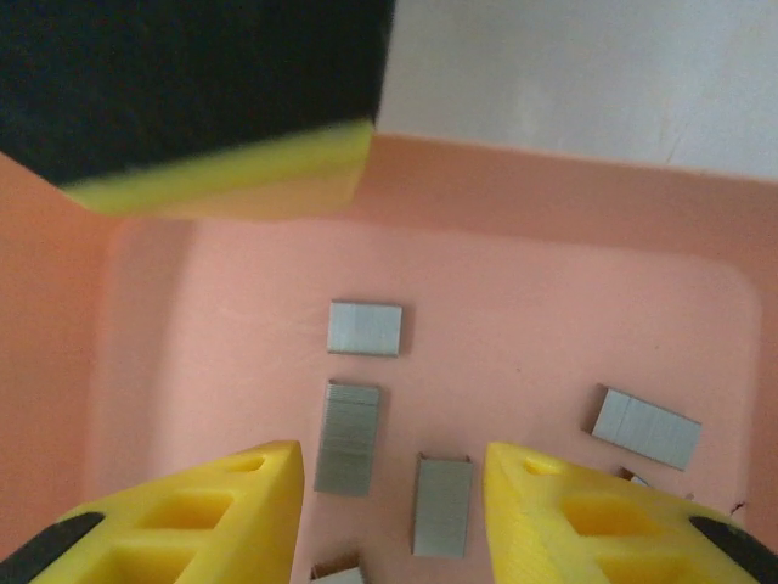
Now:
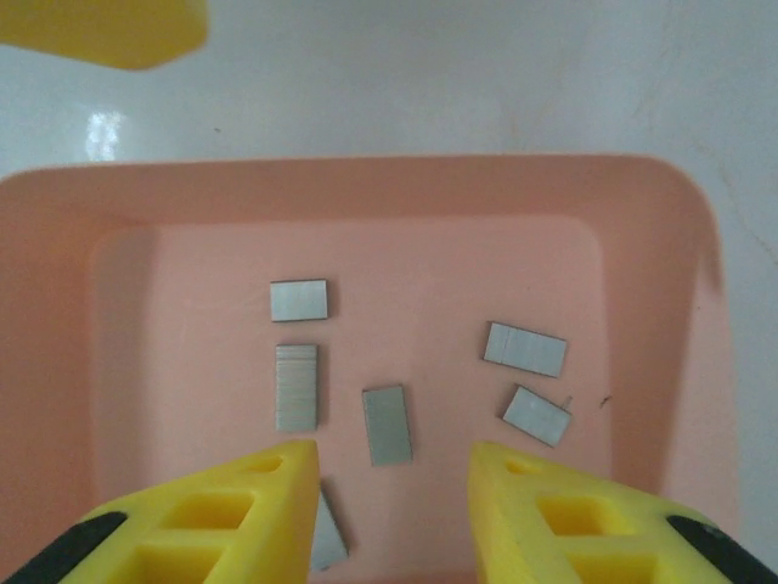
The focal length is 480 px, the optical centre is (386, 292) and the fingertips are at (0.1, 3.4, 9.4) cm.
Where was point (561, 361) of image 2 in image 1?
[686, 449]
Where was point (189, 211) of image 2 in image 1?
[238, 202]
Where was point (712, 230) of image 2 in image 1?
out of view
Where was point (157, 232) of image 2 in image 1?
[194, 224]
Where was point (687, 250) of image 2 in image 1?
out of view
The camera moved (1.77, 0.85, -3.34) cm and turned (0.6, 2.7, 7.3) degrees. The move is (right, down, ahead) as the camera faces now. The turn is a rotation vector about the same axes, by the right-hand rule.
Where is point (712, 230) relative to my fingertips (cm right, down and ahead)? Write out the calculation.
Same point in image 1: out of view, so can't triangulate
Estimated depth ≈ 11.7 cm
Right of the camera ≈ 8.1 cm
Down from the camera ≈ -1.5 cm
Offset = (right, down, depth) − fingertips = (8.1, -1.5, 11.7) − (0.1, 3.4, 9.4) = (8.0, -4.9, 2.3) cm
If I closed now, would that point be between the fingertips? no
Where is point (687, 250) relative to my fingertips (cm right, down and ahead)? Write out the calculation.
Same point in image 1: out of view, so can't triangulate
Estimated depth ≈ 12.4 cm
Right of the camera = (x − centre x) × depth ÷ focal length = (687 − 386) × 12.4 ÷ 480 = 7.8 cm
Down from the camera = (y − centre y) × depth ÷ focal length = (250 − 292) × 12.4 ÷ 480 = -1.1 cm
Offset = (right, down, depth) − fingertips = (7.8, -1.1, 12.4) − (0.1, 3.4, 9.4) = (7.7, -4.5, 3.0) cm
If I closed now, would that point be between the fingertips? no
